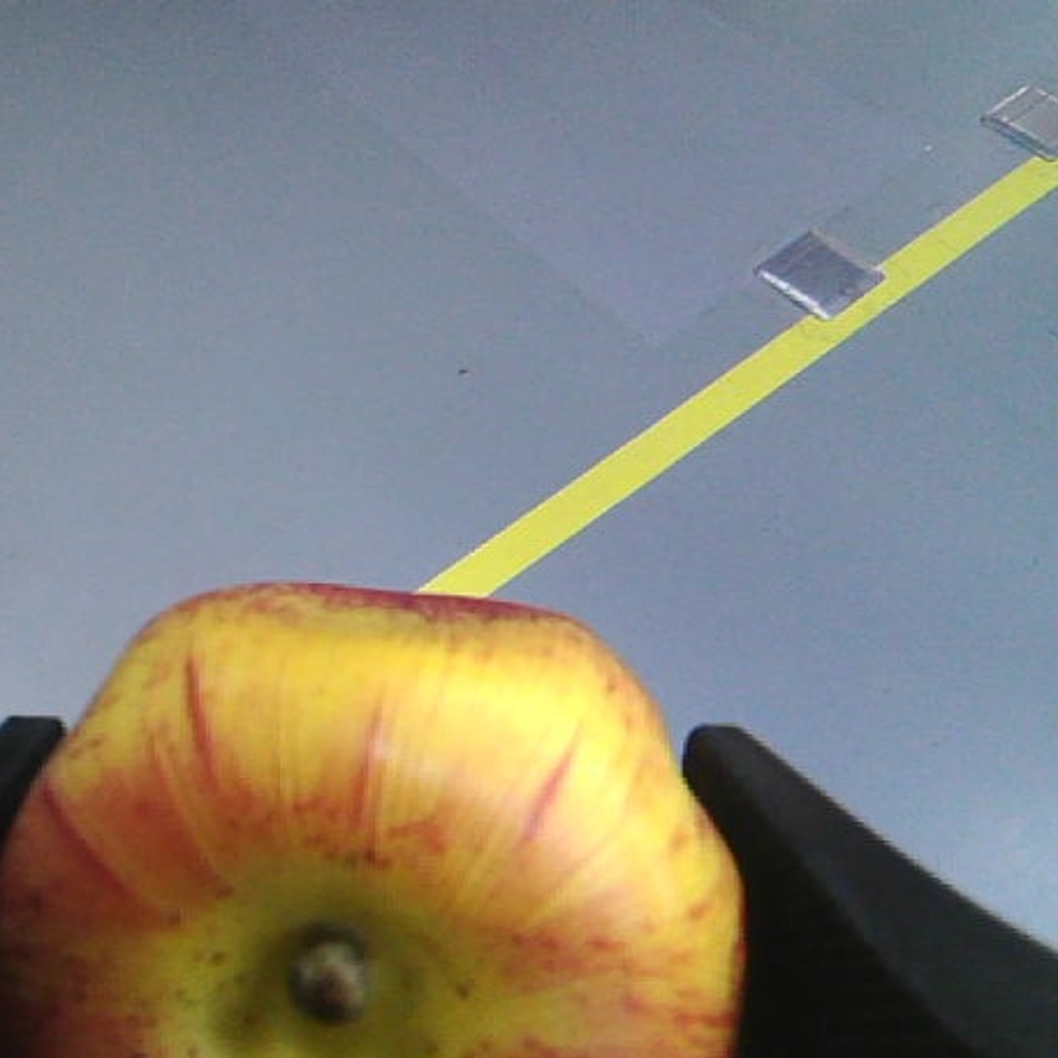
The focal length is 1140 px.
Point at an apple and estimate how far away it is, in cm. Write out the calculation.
Location: (359, 850)
Edge pixels: (3, 847), (725, 847)
Apparent size = 725 - 3 = 722 px
True size ≈ 6.0 cm
Depth = focal length * true size / apparent size = 1140 * 6.0 / 722 = 9.5 cm
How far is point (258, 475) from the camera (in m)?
1.387
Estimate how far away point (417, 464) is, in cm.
138.1
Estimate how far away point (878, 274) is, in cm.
150.0
